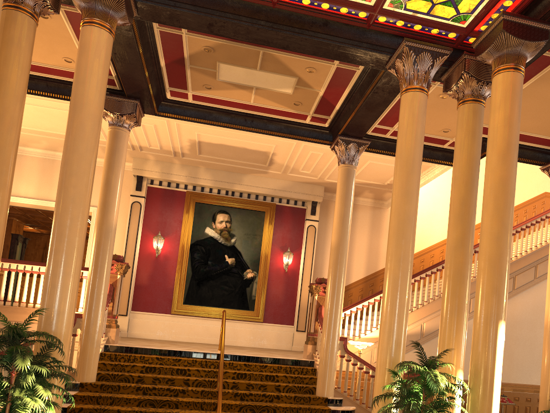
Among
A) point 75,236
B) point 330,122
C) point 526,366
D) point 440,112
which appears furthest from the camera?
point 526,366

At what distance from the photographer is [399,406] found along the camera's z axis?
4.78 metres

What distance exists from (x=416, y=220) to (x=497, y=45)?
2182 mm

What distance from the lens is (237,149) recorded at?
12143 mm

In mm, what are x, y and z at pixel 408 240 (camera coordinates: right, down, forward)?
(1690, 412, 5995)

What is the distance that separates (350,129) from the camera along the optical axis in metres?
9.21

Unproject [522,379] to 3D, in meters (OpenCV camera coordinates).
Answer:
(5.87, 4.00, 10.45)

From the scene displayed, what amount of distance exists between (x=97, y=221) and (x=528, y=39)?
699cm

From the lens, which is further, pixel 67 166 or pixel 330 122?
pixel 330 122

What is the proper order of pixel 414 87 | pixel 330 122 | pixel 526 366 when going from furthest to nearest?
pixel 526 366, pixel 330 122, pixel 414 87

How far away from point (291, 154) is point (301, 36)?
17.8 ft

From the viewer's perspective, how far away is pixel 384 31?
677 cm

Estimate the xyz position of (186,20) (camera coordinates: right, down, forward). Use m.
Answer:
(-1.14, -2.30, 6.74)

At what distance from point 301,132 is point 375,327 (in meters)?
4.42

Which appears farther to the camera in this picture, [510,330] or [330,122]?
[510,330]

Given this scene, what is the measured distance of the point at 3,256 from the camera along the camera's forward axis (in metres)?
15.4

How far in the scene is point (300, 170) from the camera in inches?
514

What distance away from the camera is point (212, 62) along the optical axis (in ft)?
27.1

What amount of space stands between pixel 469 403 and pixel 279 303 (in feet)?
29.3

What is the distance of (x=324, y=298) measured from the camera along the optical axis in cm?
1019

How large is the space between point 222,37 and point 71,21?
2.14m

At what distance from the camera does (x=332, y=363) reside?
862 centimetres

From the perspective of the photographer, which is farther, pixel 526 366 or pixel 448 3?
pixel 526 366
